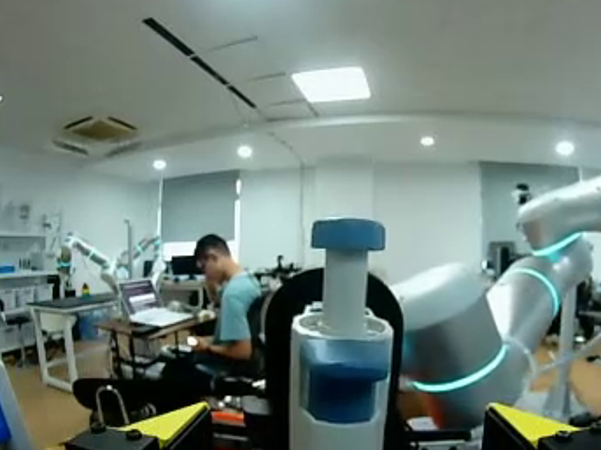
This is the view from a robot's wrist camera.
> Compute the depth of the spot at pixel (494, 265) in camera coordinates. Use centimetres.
I'd say 470.7 centimetres.
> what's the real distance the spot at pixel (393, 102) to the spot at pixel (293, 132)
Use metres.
Roughly 1.231 metres in a straight line.
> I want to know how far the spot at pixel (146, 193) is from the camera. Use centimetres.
Roughly 607.6 centimetres from the viewpoint.
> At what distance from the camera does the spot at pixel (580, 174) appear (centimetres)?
Estimated at 454.9 centimetres.
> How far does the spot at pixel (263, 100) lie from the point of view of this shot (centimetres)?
That's 351.9 centimetres.
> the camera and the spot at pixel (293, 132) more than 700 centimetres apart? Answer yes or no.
No.
